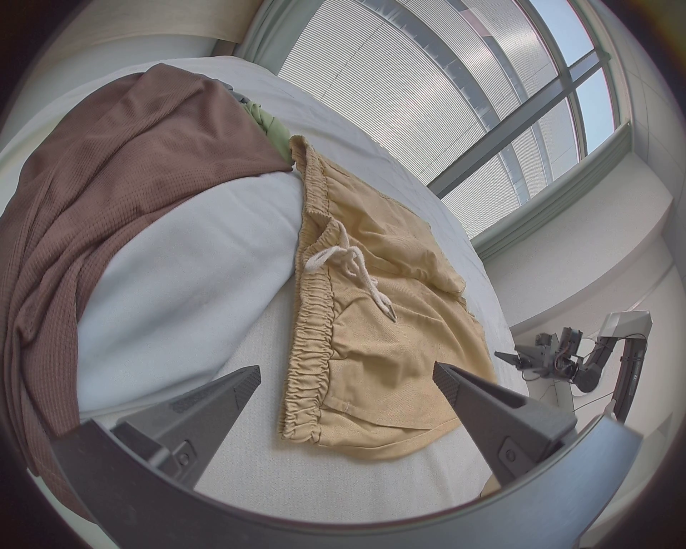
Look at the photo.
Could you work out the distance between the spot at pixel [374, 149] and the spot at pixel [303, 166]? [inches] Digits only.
26.2
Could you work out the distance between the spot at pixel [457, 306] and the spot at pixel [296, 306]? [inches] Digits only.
13.7
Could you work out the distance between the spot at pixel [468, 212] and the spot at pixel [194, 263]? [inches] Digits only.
73.6
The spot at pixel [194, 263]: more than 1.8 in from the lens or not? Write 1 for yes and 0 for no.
1
